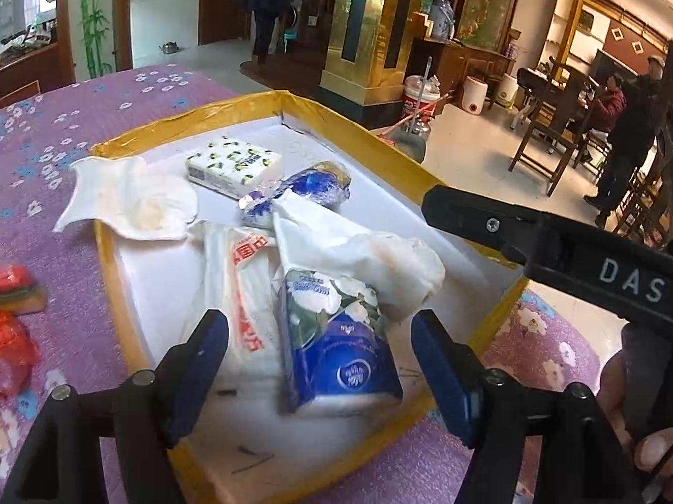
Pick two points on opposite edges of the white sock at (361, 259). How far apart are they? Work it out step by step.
Physical span ≈ 11.0 cm
Endpoints: (272, 216), (433, 295)
Span in pixels = sqrt((433 - 272)^2 + (295 - 216)^2) = 179 px
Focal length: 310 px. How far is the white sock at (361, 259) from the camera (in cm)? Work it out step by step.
Distance = focal length * physical span / span in pixels = 310 * 11.0 / 179 = 19.1 cm
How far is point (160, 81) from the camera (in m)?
0.495
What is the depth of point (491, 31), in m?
3.070
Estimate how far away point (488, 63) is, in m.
3.308
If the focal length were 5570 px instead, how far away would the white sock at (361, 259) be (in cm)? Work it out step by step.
Distance = focal length * physical span / span in pixels = 5570 * 11.0 / 179 = 342.3 cm
